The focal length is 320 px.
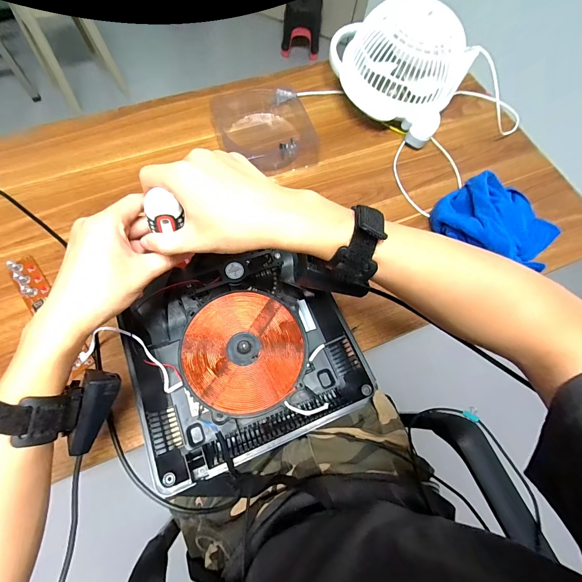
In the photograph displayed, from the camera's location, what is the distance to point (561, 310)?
0.251 metres

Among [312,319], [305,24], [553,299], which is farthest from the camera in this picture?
[305,24]

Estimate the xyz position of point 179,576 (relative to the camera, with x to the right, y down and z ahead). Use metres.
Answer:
(-0.174, 0.440, 0.502)

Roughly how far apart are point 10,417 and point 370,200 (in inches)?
22.13

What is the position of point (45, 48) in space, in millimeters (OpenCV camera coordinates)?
(-1103, -1090, 1401)

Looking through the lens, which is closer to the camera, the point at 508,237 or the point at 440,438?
the point at 508,237

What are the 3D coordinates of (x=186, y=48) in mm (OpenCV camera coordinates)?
(-666, -1538, 2013)

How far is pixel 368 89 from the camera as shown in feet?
2.012

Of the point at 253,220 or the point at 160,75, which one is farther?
the point at 160,75

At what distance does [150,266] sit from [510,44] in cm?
67.9

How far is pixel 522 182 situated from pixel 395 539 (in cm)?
69.2

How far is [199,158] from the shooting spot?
257 mm

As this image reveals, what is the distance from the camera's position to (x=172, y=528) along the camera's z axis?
568 mm

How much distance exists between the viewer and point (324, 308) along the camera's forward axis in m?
0.467

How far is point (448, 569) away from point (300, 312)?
29.3 cm

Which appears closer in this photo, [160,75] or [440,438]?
[440,438]

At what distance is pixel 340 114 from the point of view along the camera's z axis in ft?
2.171

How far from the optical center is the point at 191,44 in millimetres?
1998

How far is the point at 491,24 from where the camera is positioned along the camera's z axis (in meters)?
0.572

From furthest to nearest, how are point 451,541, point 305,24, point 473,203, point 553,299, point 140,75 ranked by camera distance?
point 140,75 > point 305,24 > point 473,203 > point 451,541 > point 553,299

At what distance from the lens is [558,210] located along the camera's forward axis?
630mm

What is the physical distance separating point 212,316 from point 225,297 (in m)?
0.031

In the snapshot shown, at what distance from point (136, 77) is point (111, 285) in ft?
7.987
